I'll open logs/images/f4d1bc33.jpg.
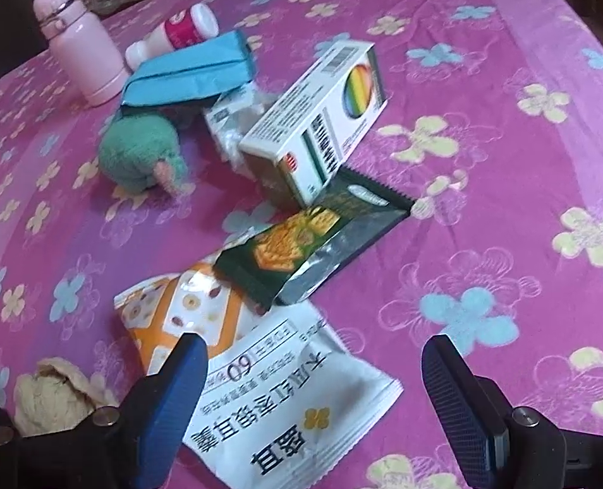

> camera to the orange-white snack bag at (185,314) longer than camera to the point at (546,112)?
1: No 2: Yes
1
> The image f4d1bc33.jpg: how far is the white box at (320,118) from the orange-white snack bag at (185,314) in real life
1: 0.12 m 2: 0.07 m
1
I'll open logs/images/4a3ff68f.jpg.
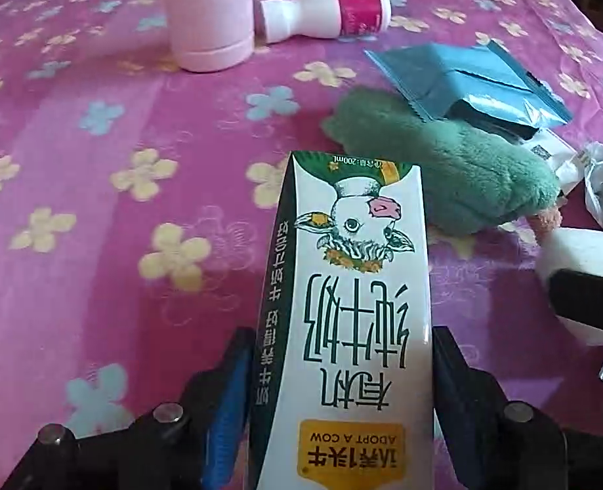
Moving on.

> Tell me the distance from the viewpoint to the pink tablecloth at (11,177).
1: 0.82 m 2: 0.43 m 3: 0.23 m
3
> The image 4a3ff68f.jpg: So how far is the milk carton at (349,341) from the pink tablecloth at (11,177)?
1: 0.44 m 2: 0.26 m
2
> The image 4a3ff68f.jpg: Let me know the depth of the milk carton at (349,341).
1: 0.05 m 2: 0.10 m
2
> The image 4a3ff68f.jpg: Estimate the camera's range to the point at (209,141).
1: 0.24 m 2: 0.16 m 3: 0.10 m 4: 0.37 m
1
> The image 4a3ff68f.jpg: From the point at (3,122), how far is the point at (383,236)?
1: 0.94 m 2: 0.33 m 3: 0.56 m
2
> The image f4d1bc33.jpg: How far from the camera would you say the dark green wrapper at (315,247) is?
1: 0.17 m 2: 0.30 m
1
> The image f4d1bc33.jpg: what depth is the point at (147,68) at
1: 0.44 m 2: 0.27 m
2
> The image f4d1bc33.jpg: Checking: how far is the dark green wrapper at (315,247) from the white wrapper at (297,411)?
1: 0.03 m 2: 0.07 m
2
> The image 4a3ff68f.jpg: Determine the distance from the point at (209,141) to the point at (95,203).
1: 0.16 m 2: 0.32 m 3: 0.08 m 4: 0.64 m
3
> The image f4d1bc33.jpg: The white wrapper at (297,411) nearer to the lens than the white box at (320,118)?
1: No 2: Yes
2
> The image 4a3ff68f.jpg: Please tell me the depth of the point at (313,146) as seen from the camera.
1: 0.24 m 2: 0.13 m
1
